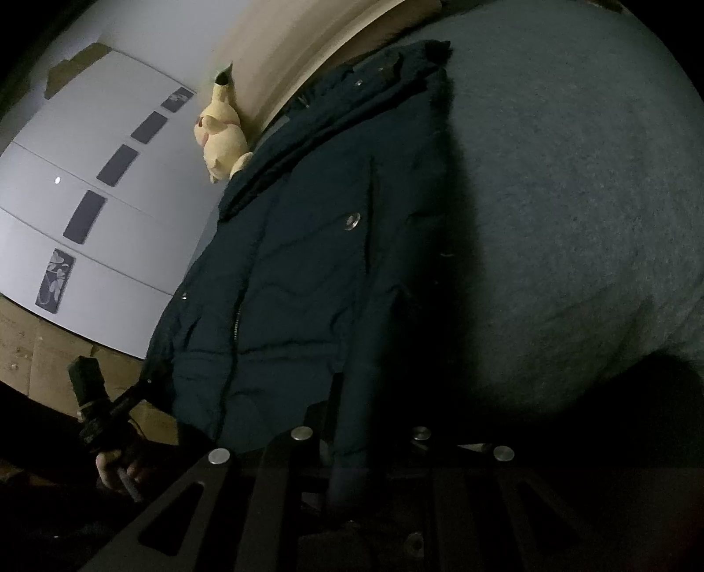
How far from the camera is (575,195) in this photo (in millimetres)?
103

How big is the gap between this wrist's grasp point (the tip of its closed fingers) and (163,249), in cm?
151.6

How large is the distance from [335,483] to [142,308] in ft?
4.91

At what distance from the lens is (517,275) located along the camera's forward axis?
0.393ft

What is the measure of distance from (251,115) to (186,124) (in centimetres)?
107.6

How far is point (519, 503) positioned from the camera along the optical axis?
0.04 metres

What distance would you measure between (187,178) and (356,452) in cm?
172.1

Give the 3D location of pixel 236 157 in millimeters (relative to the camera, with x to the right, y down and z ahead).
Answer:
(-322, -410, 598)

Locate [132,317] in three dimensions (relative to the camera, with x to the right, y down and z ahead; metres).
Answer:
(-1.140, 0.043, 1.041)

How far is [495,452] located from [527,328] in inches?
2.63

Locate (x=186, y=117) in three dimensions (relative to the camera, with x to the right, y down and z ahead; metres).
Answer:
(-1.073, -1.216, 1.144)

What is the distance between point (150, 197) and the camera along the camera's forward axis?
1.09 m

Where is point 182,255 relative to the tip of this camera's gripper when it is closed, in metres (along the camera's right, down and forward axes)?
(-0.951, -0.330, 1.123)

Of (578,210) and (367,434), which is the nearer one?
(367,434)

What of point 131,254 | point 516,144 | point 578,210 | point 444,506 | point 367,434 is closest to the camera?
point 444,506

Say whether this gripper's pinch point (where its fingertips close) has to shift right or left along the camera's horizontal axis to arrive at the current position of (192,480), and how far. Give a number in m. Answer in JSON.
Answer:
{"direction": "left", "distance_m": 0.047}

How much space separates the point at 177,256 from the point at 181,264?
5.1 centimetres

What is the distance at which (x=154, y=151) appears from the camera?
1059 mm

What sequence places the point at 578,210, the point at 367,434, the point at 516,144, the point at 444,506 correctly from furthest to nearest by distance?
the point at 516,144 → the point at 578,210 → the point at 367,434 → the point at 444,506

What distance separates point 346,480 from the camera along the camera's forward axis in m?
0.07

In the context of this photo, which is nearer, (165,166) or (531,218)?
(531,218)

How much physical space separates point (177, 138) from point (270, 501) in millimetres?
1870

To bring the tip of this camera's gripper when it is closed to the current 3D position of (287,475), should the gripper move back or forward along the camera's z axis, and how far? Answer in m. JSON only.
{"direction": "back", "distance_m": 0.067}

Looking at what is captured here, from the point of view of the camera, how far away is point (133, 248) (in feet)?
3.43

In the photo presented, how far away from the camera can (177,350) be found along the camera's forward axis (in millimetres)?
300

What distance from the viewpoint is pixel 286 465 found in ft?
0.22

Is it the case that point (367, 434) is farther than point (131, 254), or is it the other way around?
point (131, 254)
